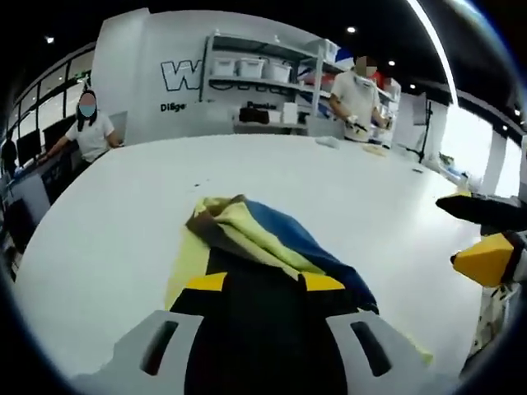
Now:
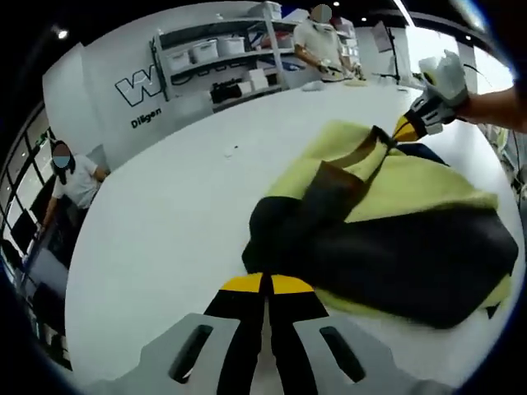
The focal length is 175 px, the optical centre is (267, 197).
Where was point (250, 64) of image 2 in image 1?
[289, 96]
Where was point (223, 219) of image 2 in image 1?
[138, 248]
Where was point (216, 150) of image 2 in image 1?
[185, 180]
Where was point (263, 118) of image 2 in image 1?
[248, 163]
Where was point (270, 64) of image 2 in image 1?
[307, 102]
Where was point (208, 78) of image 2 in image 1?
[246, 94]
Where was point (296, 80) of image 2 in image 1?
[318, 127]
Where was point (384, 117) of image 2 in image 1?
[366, 202]
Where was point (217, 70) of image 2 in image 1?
[257, 90]
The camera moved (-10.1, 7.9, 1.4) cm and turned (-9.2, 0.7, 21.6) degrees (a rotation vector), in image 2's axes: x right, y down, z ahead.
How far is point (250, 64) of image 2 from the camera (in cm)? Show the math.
Match in image 1: (289, 96)
Lens distortion: too large to triangulate
Depth ≈ 224.8 cm
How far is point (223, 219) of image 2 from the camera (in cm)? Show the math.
Match in image 1: (138, 248)
Lens distortion: too large to triangulate
Depth ≈ 18.7 cm
